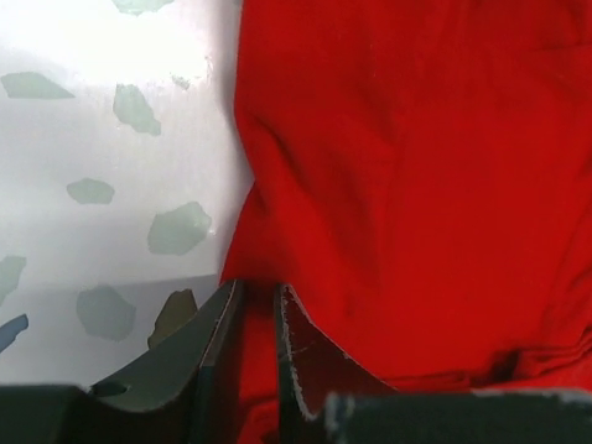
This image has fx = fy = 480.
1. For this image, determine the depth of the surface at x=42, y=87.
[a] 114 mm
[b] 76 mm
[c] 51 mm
a
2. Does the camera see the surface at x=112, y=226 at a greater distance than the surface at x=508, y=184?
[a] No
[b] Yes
a
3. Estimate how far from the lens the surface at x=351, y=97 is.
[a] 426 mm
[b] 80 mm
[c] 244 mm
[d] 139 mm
d
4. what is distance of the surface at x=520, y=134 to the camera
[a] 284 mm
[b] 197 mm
b
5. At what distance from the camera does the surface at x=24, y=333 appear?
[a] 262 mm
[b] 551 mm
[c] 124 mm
c
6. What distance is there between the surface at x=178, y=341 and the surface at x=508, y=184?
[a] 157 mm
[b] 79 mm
a
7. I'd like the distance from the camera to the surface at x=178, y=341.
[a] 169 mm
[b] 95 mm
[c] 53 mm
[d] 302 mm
b
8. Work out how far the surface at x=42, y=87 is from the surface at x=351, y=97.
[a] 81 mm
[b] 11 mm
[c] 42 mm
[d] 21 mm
a
